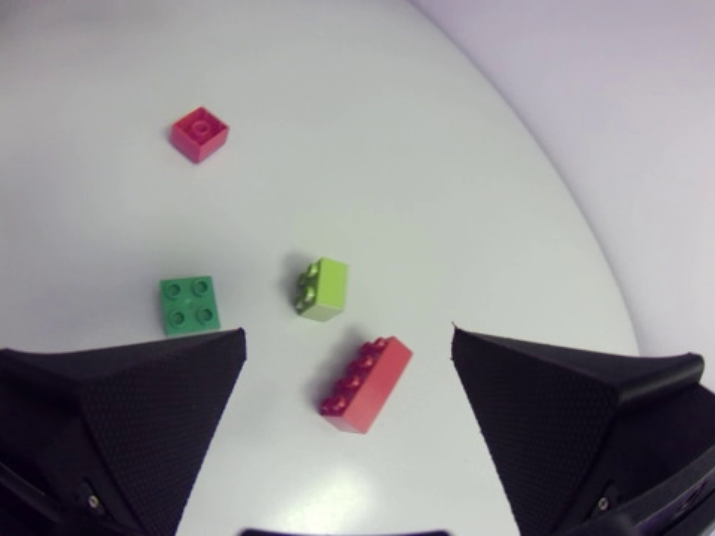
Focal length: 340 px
How far is the point at x=160, y=249 from me, looking through this camera?
a. 7.4 inches
b. 3.9 inches
c. 2.0 inches
d. 1.1 inches
a. 7.4 inches
I'd like to know which is nearer the camera: the point at x=297, y=374 or the point at x=353, y=151.
a. the point at x=297, y=374
b. the point at x=353, y=151
a. the point at x=297, y=374
Depth of the point at x=322, y=429 from the viewer?
a. 7.8 inches
b. 12.7 inches
a. 7.8 inches
How far are the point at x=449, y=27 and the point at x=297, y=374 from each other?
a. 14.4 inches
b. 30.1 inches
c. 20.8 inches
b. 30.1 inches
If you measured from the camera, would the point at x=198, y=246 or the point at x=477, y=18 be closer?
a. the point at x=198, y=246
b. the point at x=477, y=18
a. the point at x=198, y=246
how far away is the point at x=449, y=27 from the camera in this shot
a. 23.7 inches
b. 40.2 inches
a. 23.7 inches
How far is it from the point at x=477, y=18 over to the point at x=322, y=429?
a. 14.8 inches
b. 62.7 inches
c. 7.2 inches
d. 30.4 inches
d. 30.4 inches
